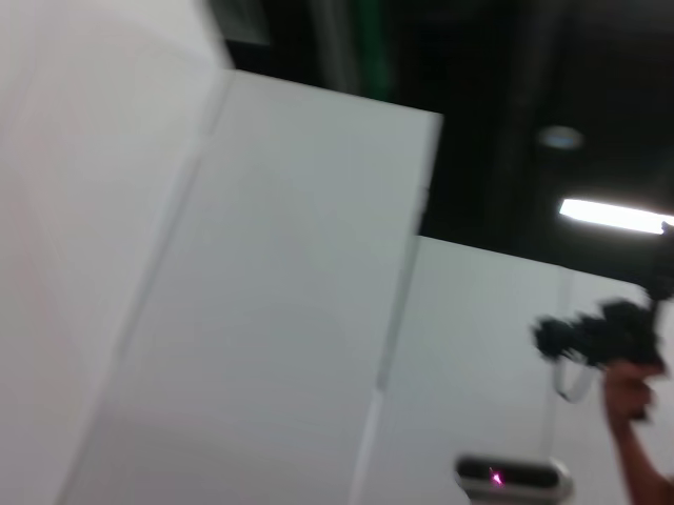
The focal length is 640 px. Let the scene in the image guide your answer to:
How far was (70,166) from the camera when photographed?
34.99 inches

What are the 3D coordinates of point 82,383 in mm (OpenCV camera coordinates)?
(-375, 195, 982)

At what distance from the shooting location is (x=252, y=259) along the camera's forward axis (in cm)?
107.2

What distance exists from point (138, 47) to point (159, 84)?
3.48 inches

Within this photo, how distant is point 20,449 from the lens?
2.814 feet

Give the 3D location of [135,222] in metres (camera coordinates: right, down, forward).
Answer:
(-0.324, -0.055, 1.072)

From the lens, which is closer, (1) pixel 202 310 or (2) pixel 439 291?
(1) pixel 202 310

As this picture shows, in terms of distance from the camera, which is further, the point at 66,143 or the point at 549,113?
the point at 549,113

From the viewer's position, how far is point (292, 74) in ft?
11.812

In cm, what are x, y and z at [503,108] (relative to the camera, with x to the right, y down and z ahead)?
(92.2, -77.8, 342.2)

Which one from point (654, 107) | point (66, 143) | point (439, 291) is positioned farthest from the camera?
point (654, 107)

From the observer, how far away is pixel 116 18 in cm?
94.3

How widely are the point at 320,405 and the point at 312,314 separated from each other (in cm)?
14.8

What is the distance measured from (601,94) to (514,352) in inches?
85.18

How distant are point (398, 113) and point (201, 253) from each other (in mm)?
441

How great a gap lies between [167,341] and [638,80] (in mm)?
2890

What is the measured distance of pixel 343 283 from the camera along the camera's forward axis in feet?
3.410

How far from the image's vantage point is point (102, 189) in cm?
97.1

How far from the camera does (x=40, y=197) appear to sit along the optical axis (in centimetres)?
83.7

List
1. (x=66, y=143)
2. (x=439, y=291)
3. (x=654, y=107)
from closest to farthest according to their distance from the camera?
(x=66, y=143)
(x=439, y=291)
(x=654, y=107)

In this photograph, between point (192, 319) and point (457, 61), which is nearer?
point (192, 319)

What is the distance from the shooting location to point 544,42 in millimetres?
2963

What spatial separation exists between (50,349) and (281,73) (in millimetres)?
3013
